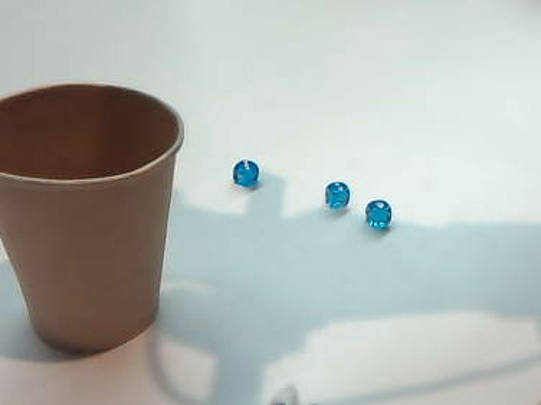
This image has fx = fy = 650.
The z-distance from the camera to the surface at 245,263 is 0.341 m.
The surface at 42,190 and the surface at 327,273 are 0.154 m apart.
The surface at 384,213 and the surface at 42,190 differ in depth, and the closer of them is the surface at 42,190.
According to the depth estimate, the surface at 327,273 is 0.338 m from the camera.
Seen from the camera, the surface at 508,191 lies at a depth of 0.408 m.
